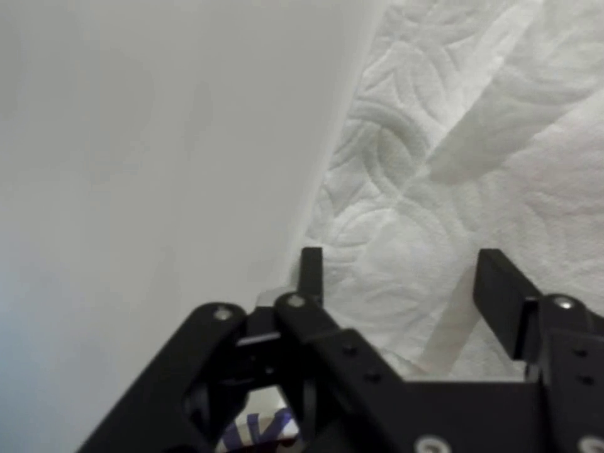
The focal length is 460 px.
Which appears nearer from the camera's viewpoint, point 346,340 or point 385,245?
point 346,340

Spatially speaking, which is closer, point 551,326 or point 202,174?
point 551,326

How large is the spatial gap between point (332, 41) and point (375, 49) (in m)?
0.01

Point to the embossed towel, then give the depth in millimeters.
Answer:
(570, 188), 168 millimeters

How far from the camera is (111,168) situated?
16.0 cm

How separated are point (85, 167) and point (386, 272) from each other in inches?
4.48

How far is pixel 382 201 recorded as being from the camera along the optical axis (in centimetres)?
16.7

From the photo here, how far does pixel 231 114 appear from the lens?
155mm

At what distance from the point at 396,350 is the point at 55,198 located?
0.460ft

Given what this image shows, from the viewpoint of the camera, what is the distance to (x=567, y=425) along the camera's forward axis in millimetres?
72

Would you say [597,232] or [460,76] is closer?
[460,76]

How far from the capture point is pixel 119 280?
0.569ft

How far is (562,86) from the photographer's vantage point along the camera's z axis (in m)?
0.15

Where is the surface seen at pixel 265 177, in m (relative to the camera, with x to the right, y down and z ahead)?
(-0.013, -0.017, 0.163)

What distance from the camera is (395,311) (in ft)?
0.60

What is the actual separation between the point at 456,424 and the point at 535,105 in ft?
0.39

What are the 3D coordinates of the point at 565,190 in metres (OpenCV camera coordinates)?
(0.098, -0.013, 0.168)

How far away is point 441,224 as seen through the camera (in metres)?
0.17
